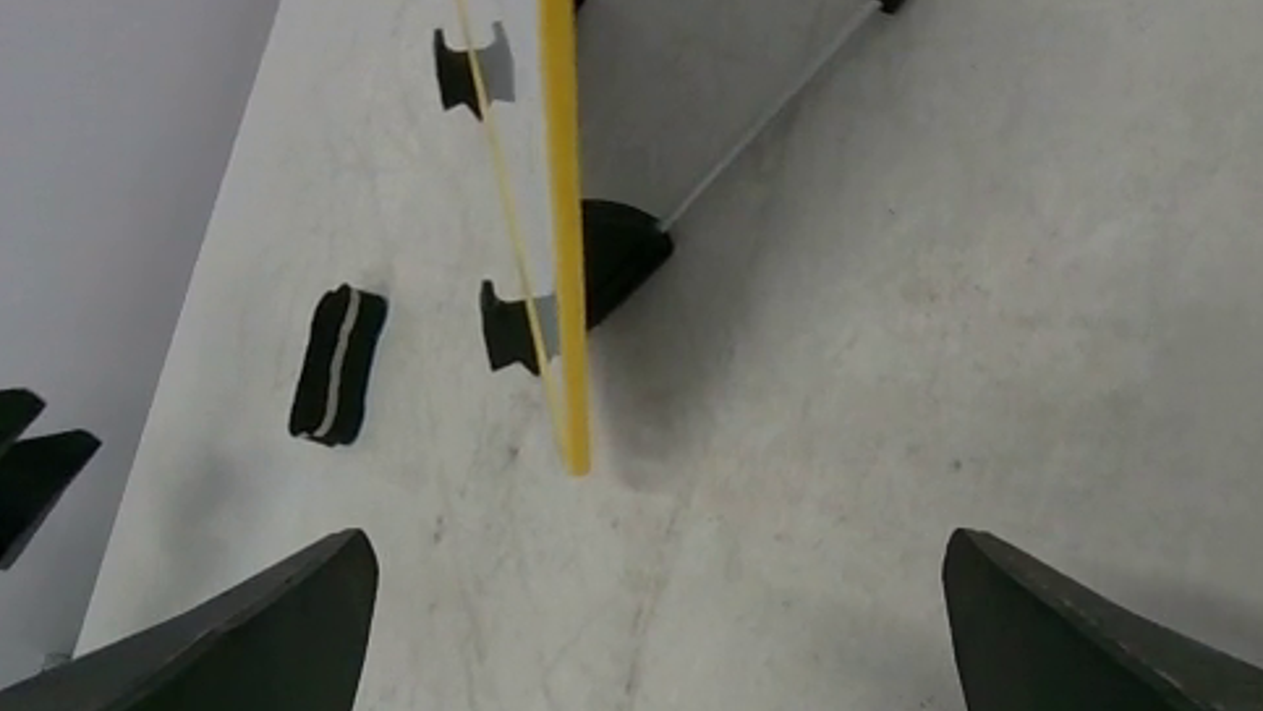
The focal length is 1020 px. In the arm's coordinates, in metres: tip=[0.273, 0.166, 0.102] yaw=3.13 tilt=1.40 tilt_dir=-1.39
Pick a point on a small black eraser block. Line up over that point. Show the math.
Small black eraser block: at (328, 414)
Going straight down, the gripper lands at: (992, 657)
Error right in the image: about -0.291 m
Error up in the image: about 0.152 m
Image right, in the arm's axes = (cos(yaw), sin(yaw)) = (cos(3.13), sin(3.13)) = (-1.000, 0.012)
Image up, in the arm's axes = (-sin(yaw), cos(yaw)) = (-0.012, -1.000)
Move = error right * image right + error up * image up = -0.291 * (-1.000, 0.012) + 0.152 * (-0.012, -1.000) = (0.289, -0.155) m
Target = tip + move = (0.273, 0.166) + (0.289, -0.155) = (0.562, 0.011) m
Length of the move = sqrt(0.289^2 + (-0.155)^2) = 0.328 m
Already lined up (within 0.02 m)? 0.328 >= 0.02, so no
